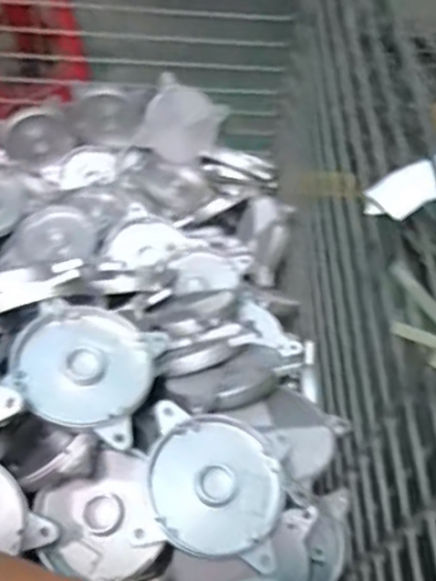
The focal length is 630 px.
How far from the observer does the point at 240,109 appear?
1258 millimetres

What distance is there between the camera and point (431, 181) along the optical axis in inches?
19.33

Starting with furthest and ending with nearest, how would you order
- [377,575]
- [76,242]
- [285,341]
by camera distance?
[76,242]
[285,341]
[377,575]

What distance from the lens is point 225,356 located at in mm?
732

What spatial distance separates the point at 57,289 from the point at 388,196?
365mm

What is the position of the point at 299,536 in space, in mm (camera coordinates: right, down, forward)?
(86, 258, 632)

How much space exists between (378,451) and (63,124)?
0.950 meters

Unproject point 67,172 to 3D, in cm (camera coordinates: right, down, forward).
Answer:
(-31.0, -23.8, 131.9)

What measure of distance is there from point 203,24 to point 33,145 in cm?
40.9

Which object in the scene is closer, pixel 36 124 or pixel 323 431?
pixel 323 431

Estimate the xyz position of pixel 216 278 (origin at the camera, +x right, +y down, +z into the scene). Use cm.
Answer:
(-0.2, -1.7, 99.5)

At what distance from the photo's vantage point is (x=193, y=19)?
1.158 meters

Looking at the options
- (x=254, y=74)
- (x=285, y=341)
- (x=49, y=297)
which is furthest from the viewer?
(x=254, y=74)

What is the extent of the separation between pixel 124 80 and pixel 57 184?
0.250m

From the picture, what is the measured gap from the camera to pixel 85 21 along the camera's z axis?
3.920 ft

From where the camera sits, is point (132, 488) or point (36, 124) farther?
point (36, 124)

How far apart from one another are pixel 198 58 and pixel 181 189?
234 mm

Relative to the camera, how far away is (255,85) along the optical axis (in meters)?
1.225

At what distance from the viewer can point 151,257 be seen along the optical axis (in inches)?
40.71

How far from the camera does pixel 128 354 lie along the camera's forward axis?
0.667 m

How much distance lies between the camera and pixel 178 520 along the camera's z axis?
593mm

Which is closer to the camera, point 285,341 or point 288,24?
point 285,341

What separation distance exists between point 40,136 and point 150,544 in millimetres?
940
